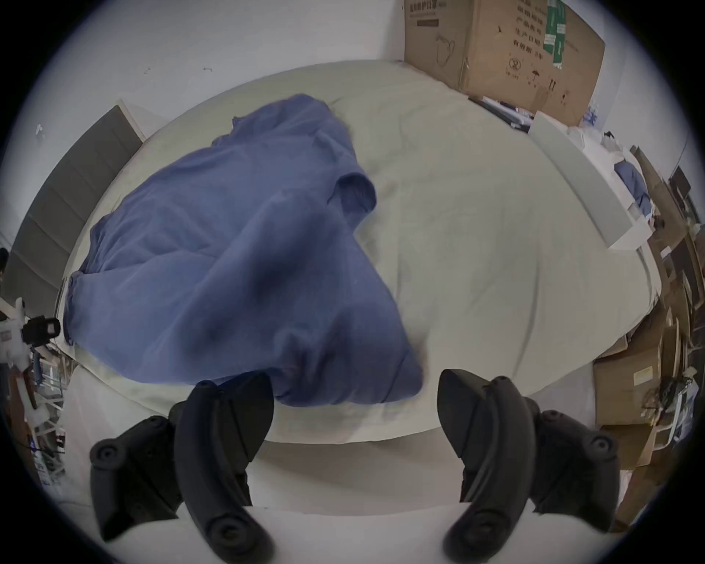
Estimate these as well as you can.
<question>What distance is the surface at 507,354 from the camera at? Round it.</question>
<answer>0.12 metres from the camera.</answer>
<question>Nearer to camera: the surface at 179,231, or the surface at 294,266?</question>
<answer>That would be the surface at 294,266.</answer>
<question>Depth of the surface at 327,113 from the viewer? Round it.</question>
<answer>The depth is 0.24 metres.</answer>
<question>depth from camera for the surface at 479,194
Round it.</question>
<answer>Its depth is about 0.18 metres.</answer>
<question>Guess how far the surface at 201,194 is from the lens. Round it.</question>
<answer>Somewhere near 0.20 metres.</answer>
